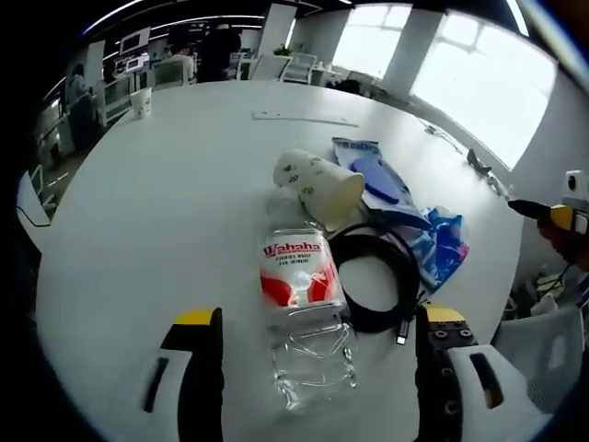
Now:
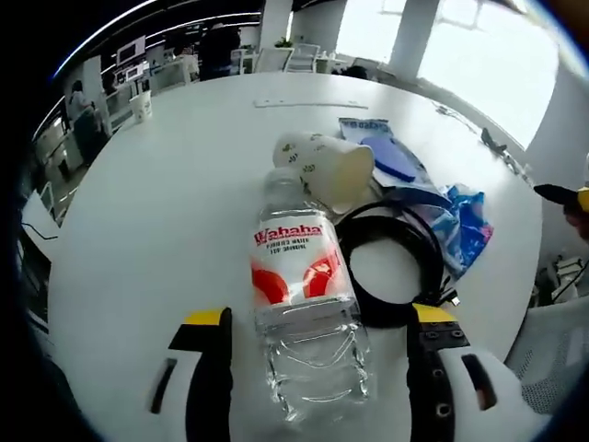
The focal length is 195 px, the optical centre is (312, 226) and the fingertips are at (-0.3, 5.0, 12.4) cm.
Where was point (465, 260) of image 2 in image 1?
[440, 276]
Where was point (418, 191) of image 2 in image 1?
[401, 214]
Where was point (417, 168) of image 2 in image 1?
[401, 191]
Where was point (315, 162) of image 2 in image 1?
[313, 185]
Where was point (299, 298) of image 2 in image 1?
[303, 302]
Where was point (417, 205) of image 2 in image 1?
[399, 227]
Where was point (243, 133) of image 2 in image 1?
[242, 145]
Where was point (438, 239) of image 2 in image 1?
[416, 258]
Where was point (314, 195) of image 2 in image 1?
[310, 213]
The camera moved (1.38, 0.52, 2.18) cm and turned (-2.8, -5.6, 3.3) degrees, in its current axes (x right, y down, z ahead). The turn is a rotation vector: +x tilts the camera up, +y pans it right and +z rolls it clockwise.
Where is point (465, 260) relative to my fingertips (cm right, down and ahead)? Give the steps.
Same point in image 1: (440, 276)
Lens distortion: too large to triangulate
Depth by eye ≈ 16.3 cm
Right of the camera ≈ 16.8 cm
Down from the camera ≈ 3.7 cm
Offset = (right, down, depth) − fingertips = (16.8, 3.7, 16.3) − (-0.3, 5.0, 12.4) = (17.1, -1.3, 3.9) cm
Would closing now pinch that exact spot? no
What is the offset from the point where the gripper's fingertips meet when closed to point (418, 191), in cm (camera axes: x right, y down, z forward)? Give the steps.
Same point in image 1: (401, 214)
Lens distortion: too large to triangulate
Depth by eye ≈ 18.1 cm
Right of the camera ≈ 11.2 cm
Down from the camera ≈ -3.6 cm
Offset = (right, down, depth) − fingertips = (11.2, -3.6, 18.1) − (-0.3, 5.0, 12.4) = (11.5, -8.6, 5.7) cm
Would closing now pinch that exact spot? no
